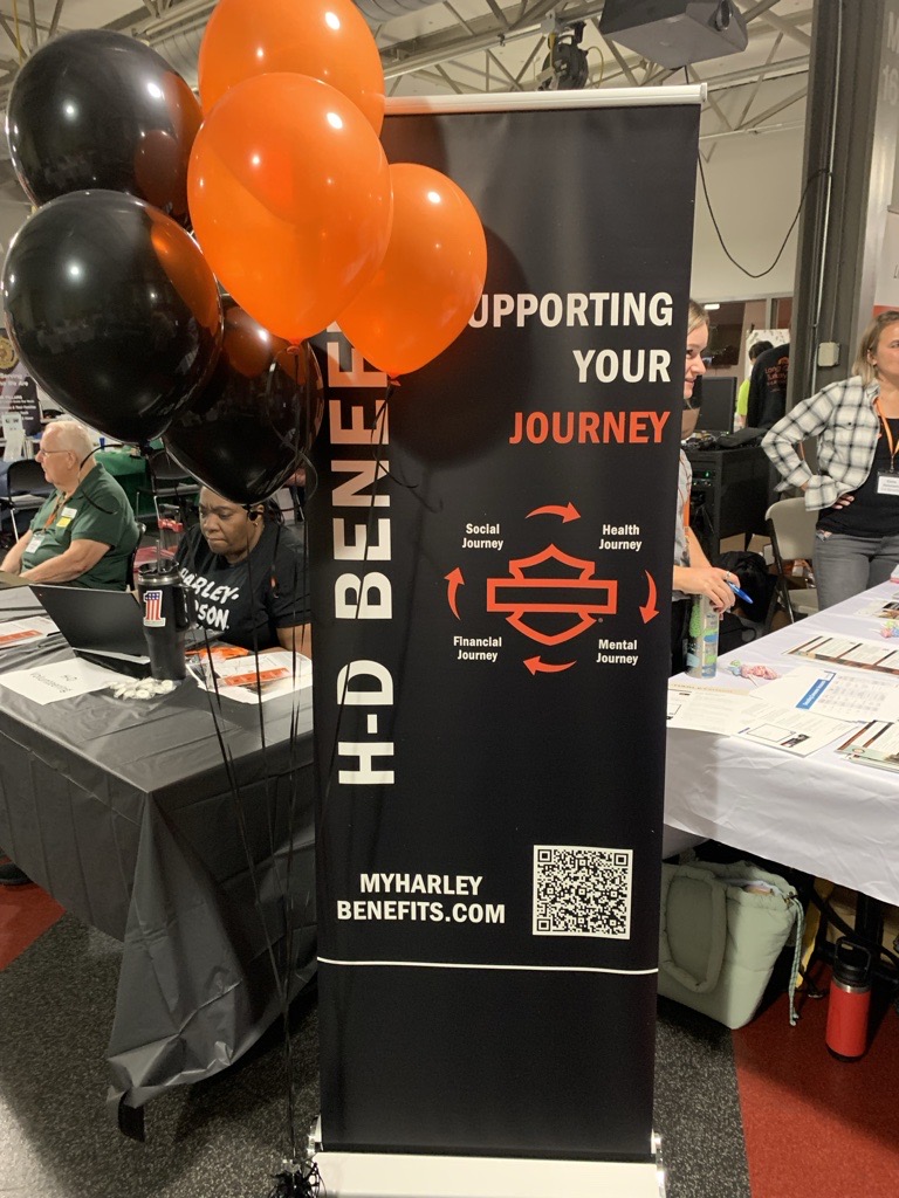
The object referred to as the water bottle seen at (849, 1000) is roughly 0.24 meters long.
The black balloon seen at (249, 414) has a width of 0.25 meters.
Judging by eye, the brochure seen at (249, 672) is 2.35 meters from the camera.
The water bottle seen at (849, 1000) measures 0.09 meters across.
Between the orange balloon seen at (290, 200) and the black balloon seen at (249, 414), the greater distance from the camera belongs to the black balloon.
From the brochure seen at (249, 672) to the black balloon seen at (249, 414) it is 0.88 meters.
